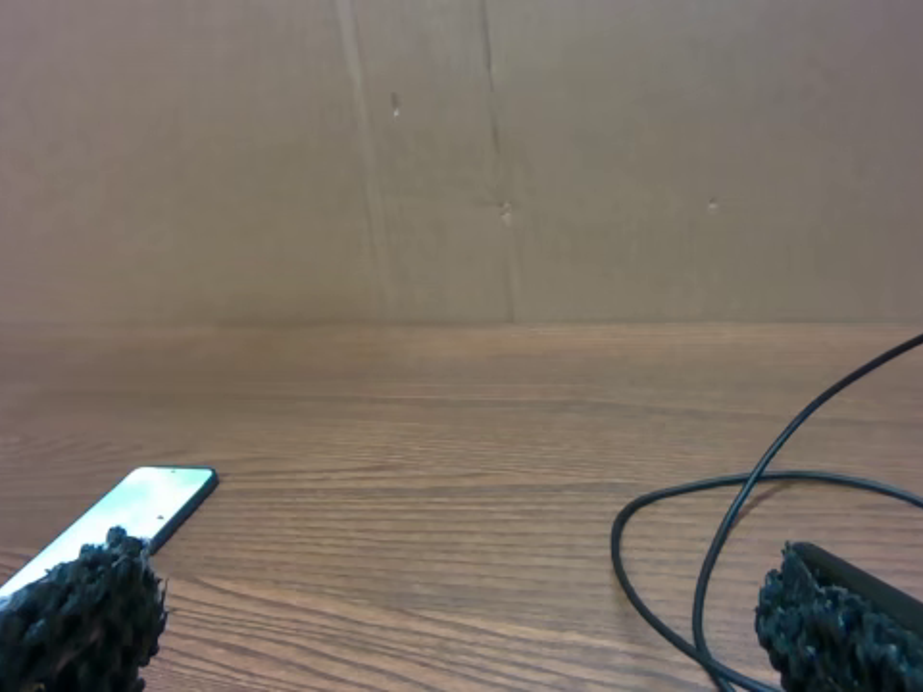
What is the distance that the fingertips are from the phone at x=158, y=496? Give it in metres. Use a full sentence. The separation between the fingertips and the phone at x=158, y=496 measures 0.412 m.
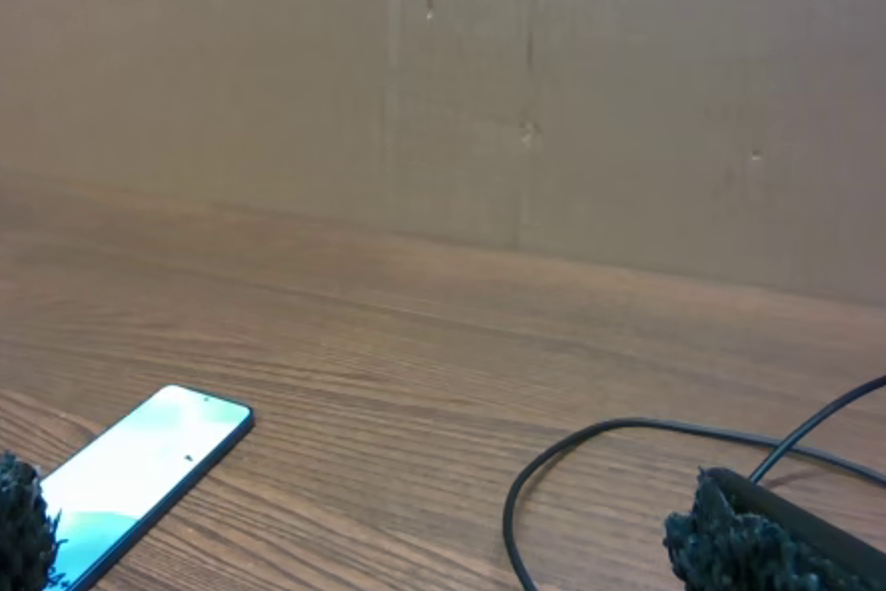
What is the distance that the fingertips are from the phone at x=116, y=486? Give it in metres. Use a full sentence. The separation between the fingertips and the phone at x=116, y=486 measures 0.306 m.
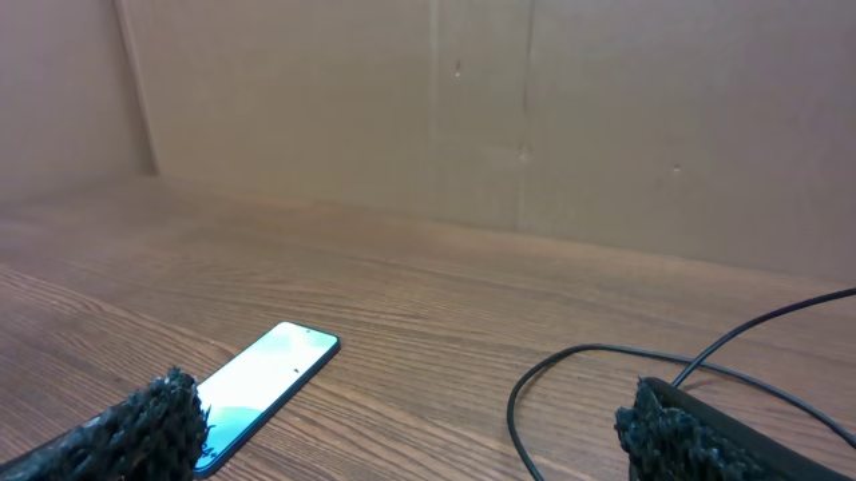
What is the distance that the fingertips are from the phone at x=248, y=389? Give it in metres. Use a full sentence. The separation between the fingertips and the phone at x=248, y=389 measures 0.306 m.
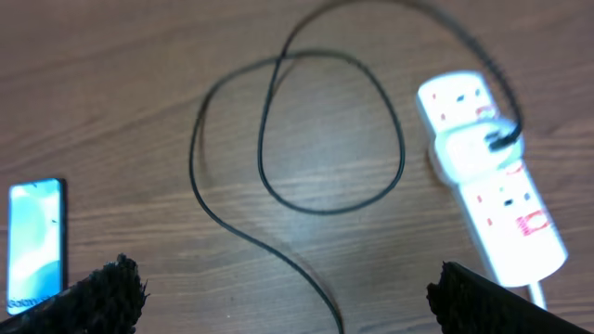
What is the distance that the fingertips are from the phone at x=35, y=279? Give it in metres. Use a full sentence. The separation between the fingertips and the phone at x=35, y=279 measures 0.418 m.
